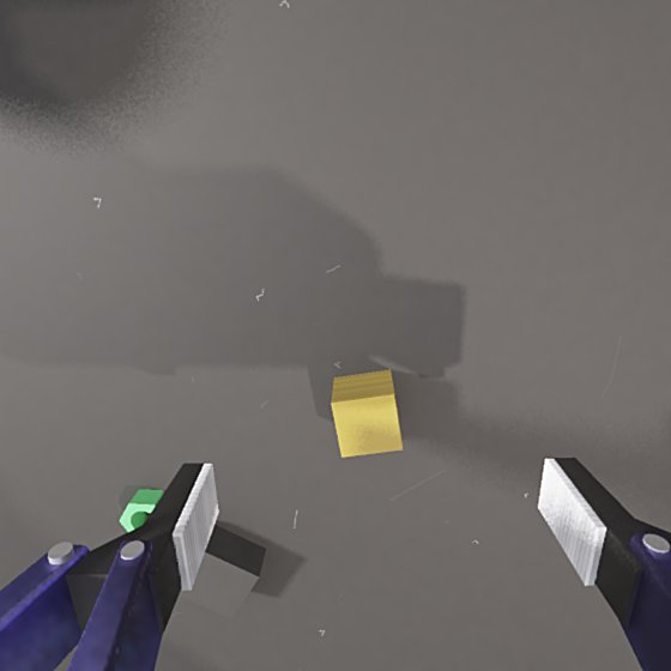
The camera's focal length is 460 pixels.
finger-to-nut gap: 5 inches
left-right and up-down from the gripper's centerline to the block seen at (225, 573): left 2 inches, down 3 inches
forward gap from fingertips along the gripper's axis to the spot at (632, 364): 2 inches
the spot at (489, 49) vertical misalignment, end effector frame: up 5 inches
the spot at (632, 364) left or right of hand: right
